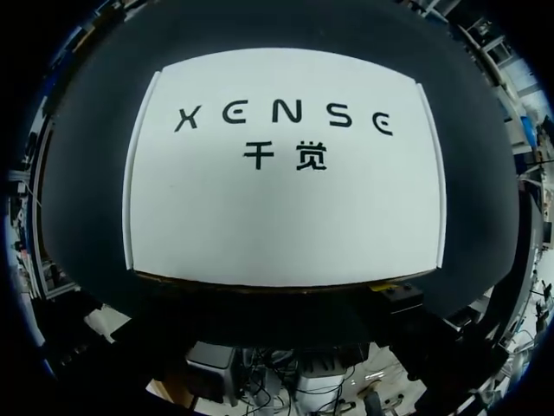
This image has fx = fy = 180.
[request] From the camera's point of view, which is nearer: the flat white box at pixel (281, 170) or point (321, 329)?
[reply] The flat white box at pixel (281, 170).
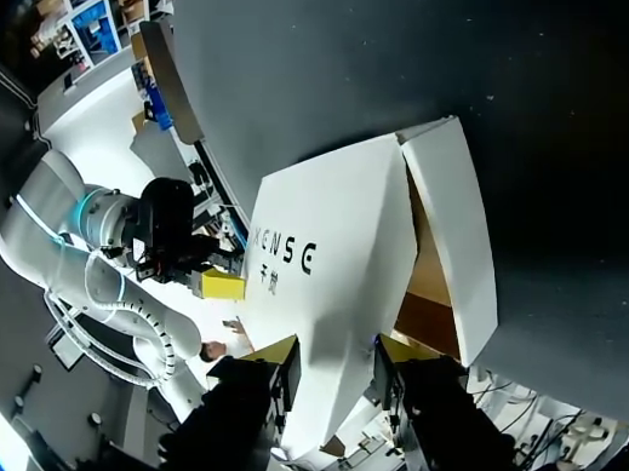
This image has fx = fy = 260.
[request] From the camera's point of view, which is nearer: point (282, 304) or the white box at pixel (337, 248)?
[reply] The white box at pixel (337, 248).
